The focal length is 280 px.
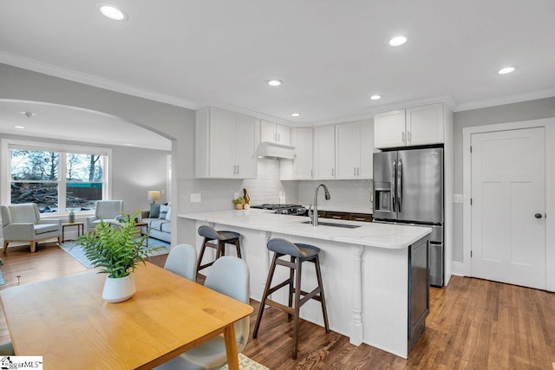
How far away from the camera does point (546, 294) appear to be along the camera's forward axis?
3.25 m

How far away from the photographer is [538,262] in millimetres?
3395

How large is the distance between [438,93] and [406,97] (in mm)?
357

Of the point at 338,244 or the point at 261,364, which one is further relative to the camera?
the point at 338,244

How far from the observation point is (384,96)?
3.53m

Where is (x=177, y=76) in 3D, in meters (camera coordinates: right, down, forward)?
(-1.07, -1.15, 2.93)

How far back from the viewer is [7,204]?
5766mm

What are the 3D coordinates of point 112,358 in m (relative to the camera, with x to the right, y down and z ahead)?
(-0.56, 0.59, 0.94)

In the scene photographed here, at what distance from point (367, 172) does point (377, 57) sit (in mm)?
2330

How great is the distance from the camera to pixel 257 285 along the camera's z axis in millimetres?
3039

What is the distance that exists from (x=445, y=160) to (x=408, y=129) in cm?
62

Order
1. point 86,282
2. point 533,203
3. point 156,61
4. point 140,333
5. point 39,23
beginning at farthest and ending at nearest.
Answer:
1. point 533,203
2. point 156,61
3. point 39,23
4. point 86,282
5. point 140,333

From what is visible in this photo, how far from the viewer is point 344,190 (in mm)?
5148

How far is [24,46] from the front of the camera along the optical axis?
2.26m

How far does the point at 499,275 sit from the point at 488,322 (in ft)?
4.78

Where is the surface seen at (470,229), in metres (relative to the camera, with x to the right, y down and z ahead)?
(2.69, 0.62, 3.84)

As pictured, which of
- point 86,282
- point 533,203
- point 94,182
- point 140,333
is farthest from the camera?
point 94,182

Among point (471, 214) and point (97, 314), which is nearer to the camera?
point (97, 314)

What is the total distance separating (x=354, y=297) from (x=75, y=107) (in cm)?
326

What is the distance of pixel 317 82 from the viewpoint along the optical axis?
121 inches

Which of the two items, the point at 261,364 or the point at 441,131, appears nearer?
the point at 261,364

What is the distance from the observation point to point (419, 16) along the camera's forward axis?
1854 millimetres

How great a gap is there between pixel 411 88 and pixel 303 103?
137cm
